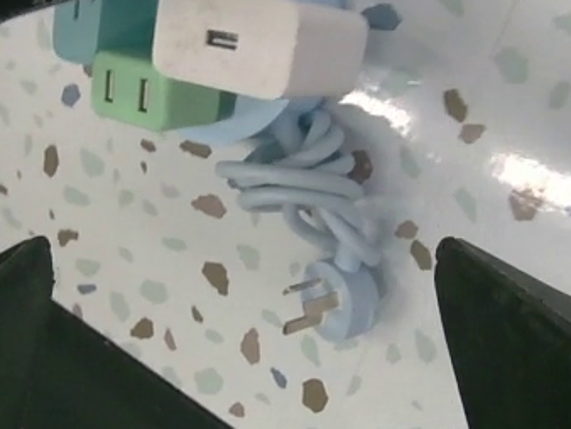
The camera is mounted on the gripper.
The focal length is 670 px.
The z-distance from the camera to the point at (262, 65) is 20.3 centimetres.
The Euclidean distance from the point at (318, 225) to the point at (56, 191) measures 18.0 centimetres.
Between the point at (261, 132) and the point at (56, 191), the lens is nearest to the point at (261, 132).
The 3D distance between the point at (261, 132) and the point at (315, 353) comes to 11.8 centimetres.
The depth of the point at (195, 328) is 36.8 centimetres.
